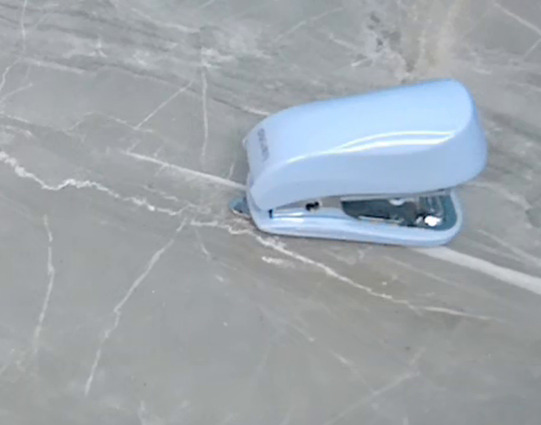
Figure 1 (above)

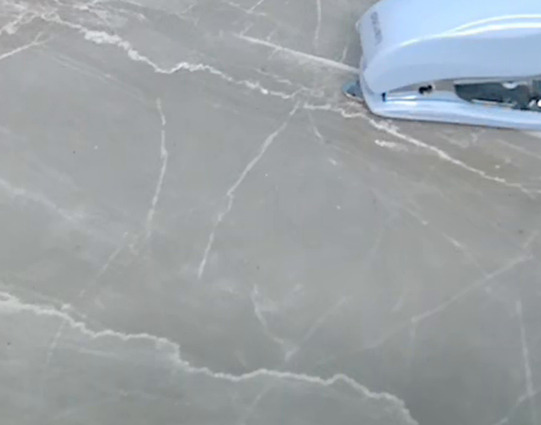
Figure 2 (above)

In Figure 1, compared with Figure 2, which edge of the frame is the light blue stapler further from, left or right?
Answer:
right
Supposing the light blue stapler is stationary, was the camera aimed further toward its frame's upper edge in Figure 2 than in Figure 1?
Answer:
no
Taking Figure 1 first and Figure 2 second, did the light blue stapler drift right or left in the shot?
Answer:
right
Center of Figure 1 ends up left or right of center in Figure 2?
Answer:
right
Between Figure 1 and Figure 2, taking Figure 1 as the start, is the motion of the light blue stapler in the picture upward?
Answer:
yes
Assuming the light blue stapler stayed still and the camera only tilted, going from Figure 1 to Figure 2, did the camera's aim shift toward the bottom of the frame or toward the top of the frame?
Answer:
toward the bottom of the frame
